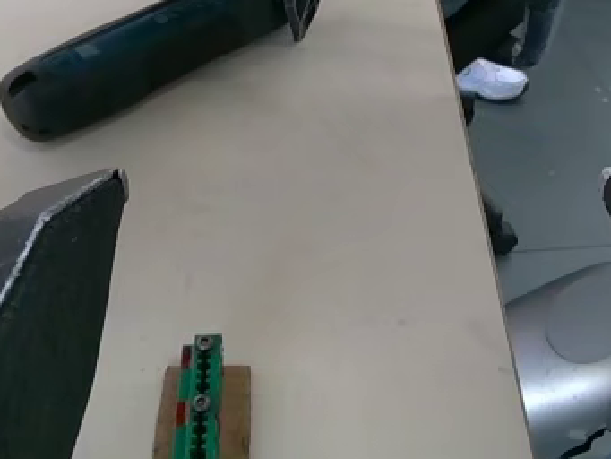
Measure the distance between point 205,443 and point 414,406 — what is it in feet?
0.218

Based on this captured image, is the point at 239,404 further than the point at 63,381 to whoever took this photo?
Yes

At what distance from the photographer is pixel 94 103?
1.018ft

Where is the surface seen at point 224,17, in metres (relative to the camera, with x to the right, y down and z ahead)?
(-0.041, -0.107, 0.346)

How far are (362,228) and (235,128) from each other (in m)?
0.085

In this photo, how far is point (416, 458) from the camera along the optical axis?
21.7 centimetres

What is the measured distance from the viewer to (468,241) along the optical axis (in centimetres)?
27.7

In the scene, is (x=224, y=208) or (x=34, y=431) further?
(x=224, y=208)

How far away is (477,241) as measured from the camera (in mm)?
277

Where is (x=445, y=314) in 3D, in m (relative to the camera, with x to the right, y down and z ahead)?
(0.049, 0.029, 0.253)

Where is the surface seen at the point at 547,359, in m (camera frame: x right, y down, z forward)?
(0.136, 0.072, 0.404)

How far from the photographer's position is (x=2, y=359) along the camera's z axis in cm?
6.5

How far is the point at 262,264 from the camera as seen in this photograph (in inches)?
10.59

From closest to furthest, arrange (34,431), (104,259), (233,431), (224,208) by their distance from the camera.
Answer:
1. (34,431)
2. (104,259)
3. (233,431)
4. (224,208)

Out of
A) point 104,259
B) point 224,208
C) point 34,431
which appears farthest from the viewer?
point 224,208

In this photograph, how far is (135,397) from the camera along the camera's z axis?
0.230 metres

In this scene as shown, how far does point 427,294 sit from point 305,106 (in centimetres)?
12.3

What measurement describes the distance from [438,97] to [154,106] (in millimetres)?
139

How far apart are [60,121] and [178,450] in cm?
16.3

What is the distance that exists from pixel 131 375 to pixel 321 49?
211 mm

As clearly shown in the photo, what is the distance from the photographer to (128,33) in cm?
32.0

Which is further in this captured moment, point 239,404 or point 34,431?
point 239,404

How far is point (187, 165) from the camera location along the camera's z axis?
308 mm
